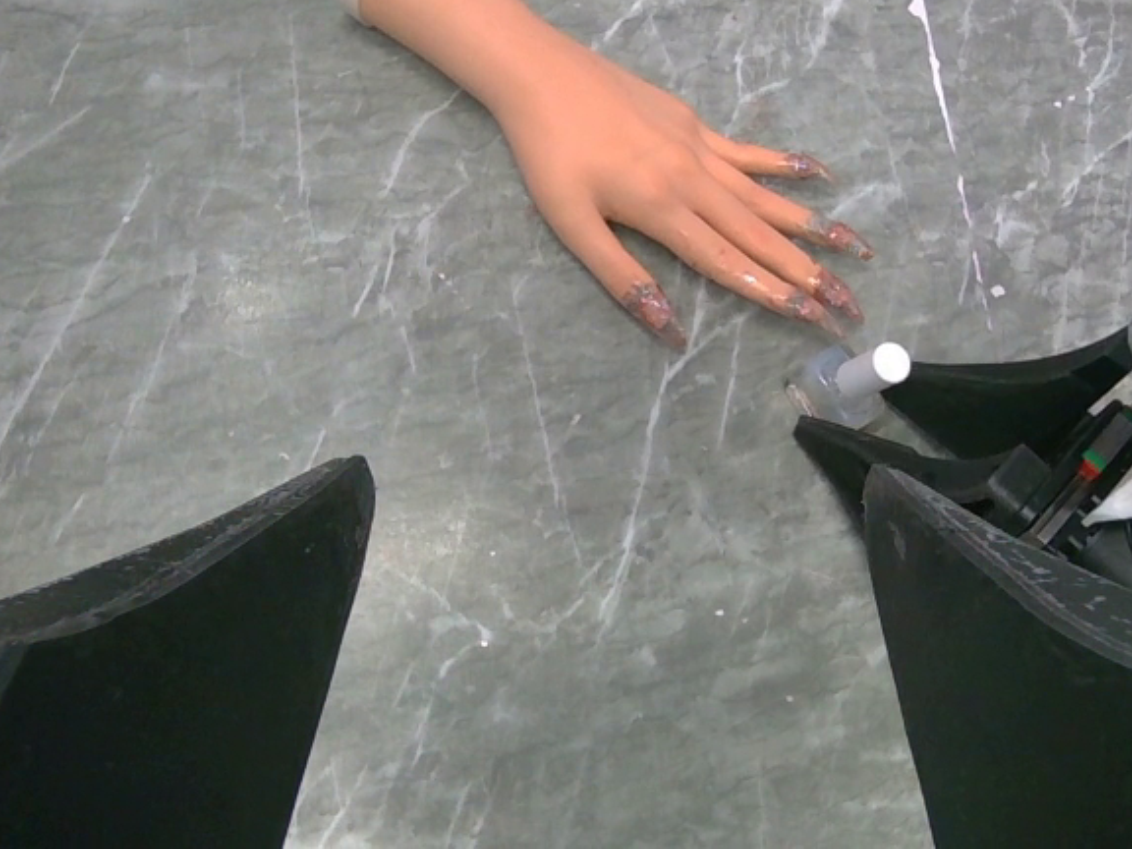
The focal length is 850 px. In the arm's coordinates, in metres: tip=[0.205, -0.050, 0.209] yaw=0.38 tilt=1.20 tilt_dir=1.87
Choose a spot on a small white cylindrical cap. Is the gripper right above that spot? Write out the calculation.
Small white cylindrical cap: pixel (877, 368)
Where the gripper would land: (530, 575)
Offset right in the picture ≈ 0.128 m
Offset up in the picture ≈ 0.079 m
Picture right, in the arm's axes = (cos(yaw), sin(yaw)) = (cos(0.38), sin(0.38)) = (0.929, 0.371)
Picture up, in the arm's axes = (-sin(yaw), cos(yaw)) = (-0.371, 0.929)
Move = offset right × picture right + offset up × picture up = 0.128 × (0.929, 0.371) + 0.079 × (-0.371, 0.929) = (0.090, 0.121) m
New position = tip + move = (0.205, -0.050) + (0.090, 0.121) = (0.295, 0.071) m
Length of the move = √(0.090² + 0.121²) = 0.151 m
Lined up (within 0.02 m)? 0.151 ≥ 0.02, so no
